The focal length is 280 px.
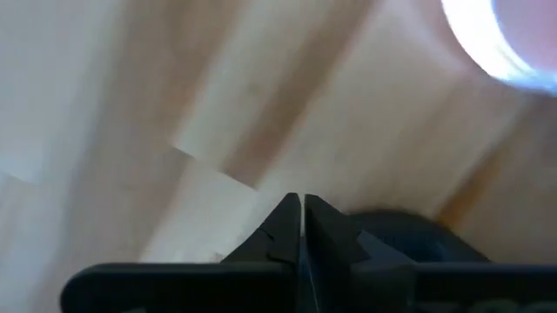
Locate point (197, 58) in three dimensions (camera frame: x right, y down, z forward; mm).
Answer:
(-33, -40, 113)

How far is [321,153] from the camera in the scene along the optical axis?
0.13 metres

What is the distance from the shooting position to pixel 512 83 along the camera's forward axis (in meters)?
0.13

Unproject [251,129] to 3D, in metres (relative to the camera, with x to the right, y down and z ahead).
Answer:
(-0.013, -0.013, 0.124)

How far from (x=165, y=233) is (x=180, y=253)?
13 mm

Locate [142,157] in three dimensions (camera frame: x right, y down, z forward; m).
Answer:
(-0.061, 0.000, 0.124)

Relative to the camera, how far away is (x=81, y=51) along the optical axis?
10.9 centimetres

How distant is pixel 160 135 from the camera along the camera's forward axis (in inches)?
4.78

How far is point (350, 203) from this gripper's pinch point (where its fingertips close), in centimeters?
3.9

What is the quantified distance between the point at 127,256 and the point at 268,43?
121 mm

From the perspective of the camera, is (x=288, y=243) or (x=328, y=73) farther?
(x=328, y=73)

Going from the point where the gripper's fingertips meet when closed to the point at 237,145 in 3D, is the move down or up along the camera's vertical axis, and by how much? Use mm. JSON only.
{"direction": "up", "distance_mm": 25}

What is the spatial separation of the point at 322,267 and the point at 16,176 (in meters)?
0.14

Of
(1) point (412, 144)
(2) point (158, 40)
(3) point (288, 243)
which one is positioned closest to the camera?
(3) point (288, 243)

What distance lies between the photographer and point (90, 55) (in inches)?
4.31

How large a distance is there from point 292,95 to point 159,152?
0.208ft

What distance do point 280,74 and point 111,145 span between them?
7.9 cm

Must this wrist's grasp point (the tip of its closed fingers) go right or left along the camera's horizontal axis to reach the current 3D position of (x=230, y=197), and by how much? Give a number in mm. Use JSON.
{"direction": "left", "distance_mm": 34}

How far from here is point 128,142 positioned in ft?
0.40

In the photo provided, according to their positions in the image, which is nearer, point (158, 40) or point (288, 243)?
point (288, 243)

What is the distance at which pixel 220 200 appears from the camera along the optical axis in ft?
0.44

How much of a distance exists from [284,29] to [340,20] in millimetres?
23

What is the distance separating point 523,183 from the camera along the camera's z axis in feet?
0.47

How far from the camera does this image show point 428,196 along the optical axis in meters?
0.14

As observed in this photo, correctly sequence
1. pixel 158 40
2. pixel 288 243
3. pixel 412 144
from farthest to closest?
pixel 412 144
pixel 158 40
pixel 288 243

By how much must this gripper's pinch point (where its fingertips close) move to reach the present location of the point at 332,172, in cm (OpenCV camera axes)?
(1.4, -1.3, 2.4)

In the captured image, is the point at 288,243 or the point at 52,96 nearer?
the point at 288,243
